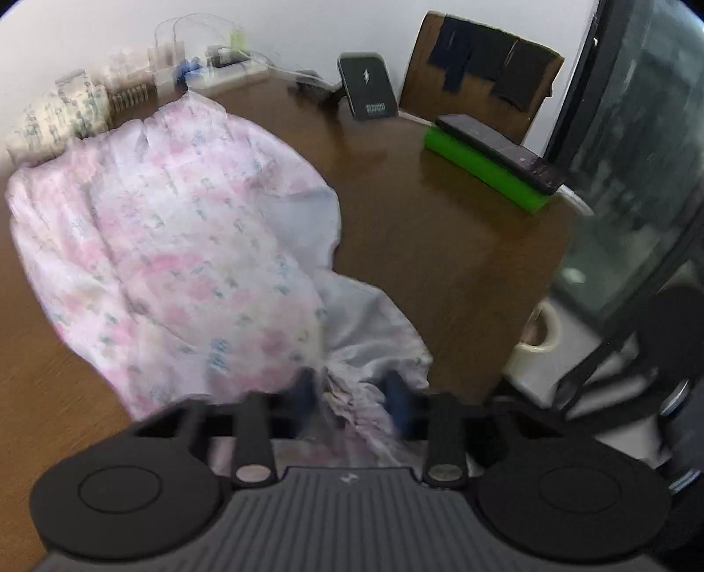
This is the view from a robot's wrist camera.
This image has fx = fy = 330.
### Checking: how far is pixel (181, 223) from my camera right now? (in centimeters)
Roughly 22.1 cm from the viewpoint.

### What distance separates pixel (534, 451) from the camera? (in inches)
Close to 2.4 in.

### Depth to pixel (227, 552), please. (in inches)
I'd say 1.5 in.

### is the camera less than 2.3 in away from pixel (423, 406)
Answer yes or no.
No.

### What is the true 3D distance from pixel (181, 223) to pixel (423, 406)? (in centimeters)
That's roughly 21.7 cm.

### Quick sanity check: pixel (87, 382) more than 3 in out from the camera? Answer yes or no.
Yes.

